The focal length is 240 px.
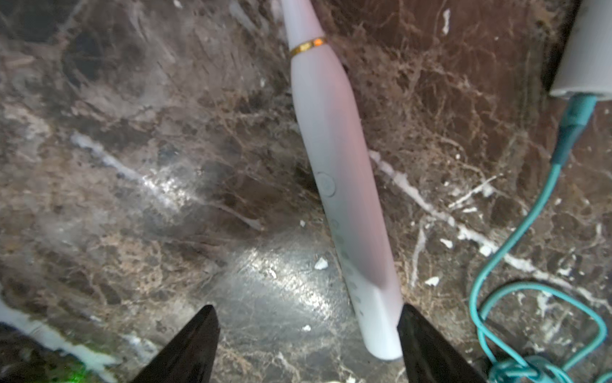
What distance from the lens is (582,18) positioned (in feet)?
0.353

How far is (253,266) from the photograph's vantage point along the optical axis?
121 millimetres

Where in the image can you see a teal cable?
(572, 123)

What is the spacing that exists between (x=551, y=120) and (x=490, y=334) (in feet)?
0.398

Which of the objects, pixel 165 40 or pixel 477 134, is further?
pixel 477 134

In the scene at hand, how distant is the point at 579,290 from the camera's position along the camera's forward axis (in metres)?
0.168

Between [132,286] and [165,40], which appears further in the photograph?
[132,286]

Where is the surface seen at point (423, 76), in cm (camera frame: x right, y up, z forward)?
(5.5, 5.0, 11.1)

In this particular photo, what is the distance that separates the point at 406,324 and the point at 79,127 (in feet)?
0.469

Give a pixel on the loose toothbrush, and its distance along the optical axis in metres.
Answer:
[336,179], 0.094 metres

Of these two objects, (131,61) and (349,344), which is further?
(349,344)

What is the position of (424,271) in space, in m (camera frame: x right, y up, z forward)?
(0.067, -0.043, 0.140)

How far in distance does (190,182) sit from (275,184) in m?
0.036

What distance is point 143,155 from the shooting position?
3.91 inches

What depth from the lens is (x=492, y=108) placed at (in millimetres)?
121

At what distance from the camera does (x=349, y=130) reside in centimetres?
9.1

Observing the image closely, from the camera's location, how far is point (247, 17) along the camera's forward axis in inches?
3.65

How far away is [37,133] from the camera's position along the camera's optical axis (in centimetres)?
9.1
